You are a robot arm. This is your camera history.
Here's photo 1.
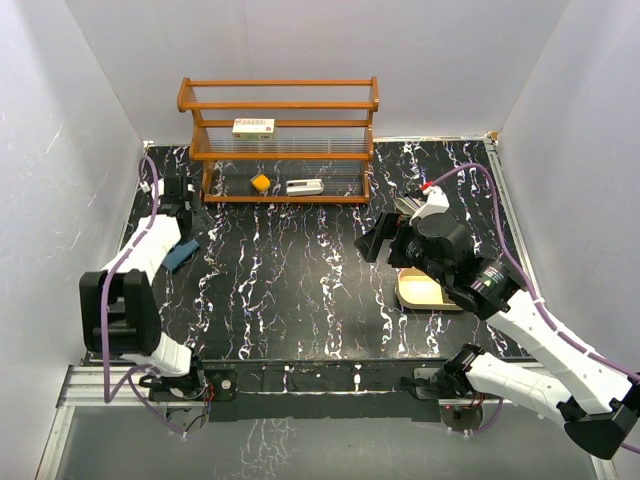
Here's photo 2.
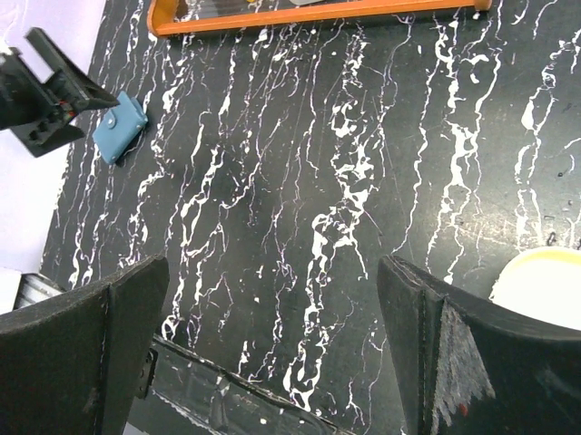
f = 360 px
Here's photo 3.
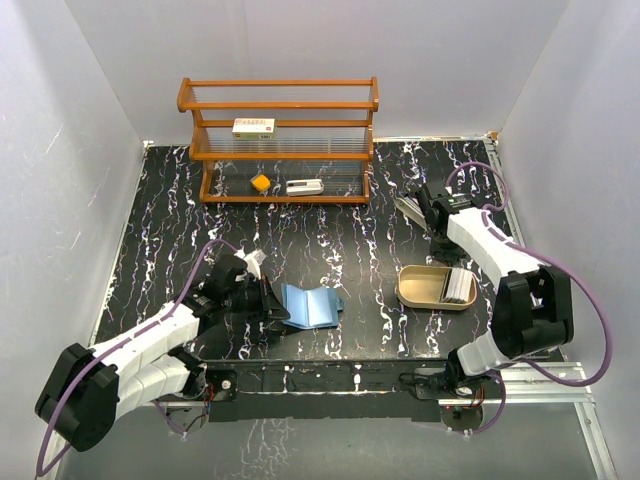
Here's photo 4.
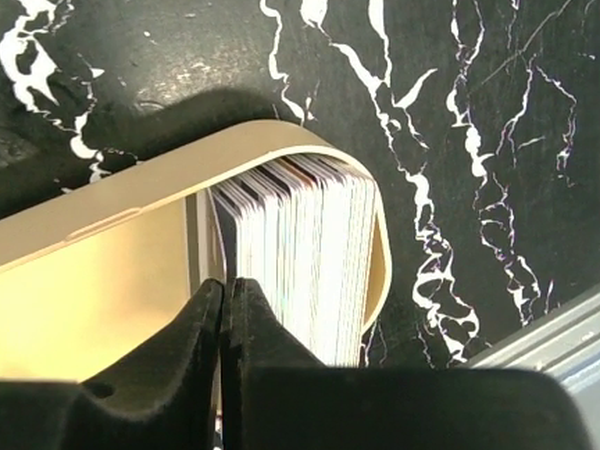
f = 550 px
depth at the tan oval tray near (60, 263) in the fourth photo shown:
8.2 inches.
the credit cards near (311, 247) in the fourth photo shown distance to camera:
7.2 inches.
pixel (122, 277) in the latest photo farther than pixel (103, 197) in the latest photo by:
1.6 inches.
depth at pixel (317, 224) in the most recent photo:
7.1 inches.
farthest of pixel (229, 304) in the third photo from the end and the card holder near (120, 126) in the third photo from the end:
The card holder near (120, 126) in the third photo from the end.
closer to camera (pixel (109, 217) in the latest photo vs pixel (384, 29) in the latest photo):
Pixel (109, 217) in the latest photo.
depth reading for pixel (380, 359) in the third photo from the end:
14.0 inches.
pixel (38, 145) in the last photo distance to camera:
7.4 inches.
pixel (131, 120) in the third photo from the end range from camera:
22.9 inches.
